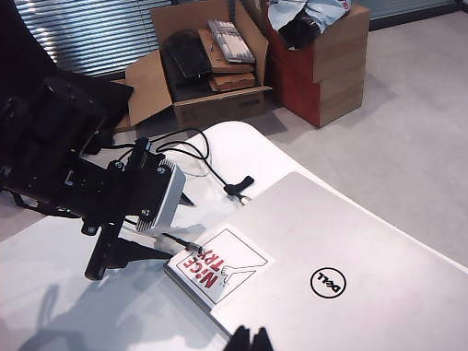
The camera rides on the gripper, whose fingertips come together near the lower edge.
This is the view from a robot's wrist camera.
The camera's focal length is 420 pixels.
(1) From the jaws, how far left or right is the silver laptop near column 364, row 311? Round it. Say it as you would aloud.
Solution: Right by eight centimetres
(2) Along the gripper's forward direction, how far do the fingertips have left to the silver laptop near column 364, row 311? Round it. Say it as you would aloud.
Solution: Twenty-four centimetres
